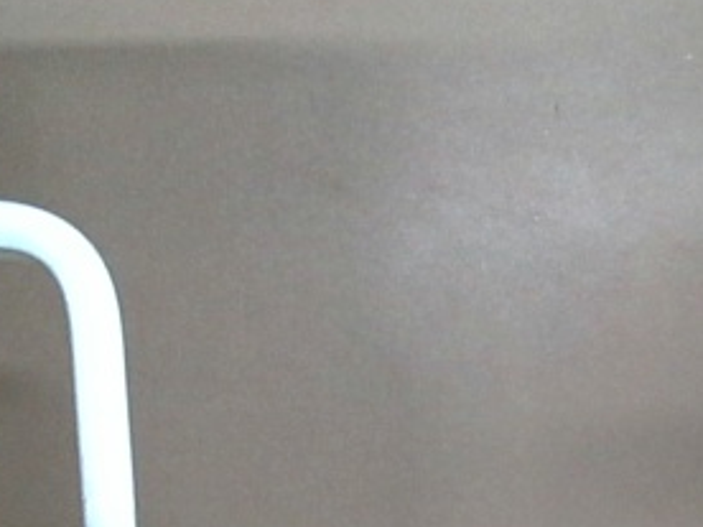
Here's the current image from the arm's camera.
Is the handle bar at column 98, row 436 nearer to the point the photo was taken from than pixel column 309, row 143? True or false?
True

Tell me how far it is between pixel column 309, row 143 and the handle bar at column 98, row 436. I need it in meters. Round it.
Around 0.17 m

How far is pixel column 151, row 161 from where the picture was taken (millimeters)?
Around 300 mm

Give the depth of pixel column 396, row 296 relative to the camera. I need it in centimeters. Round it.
Around 30 cm

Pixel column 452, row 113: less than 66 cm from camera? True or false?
True

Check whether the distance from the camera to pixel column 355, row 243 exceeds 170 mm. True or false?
True

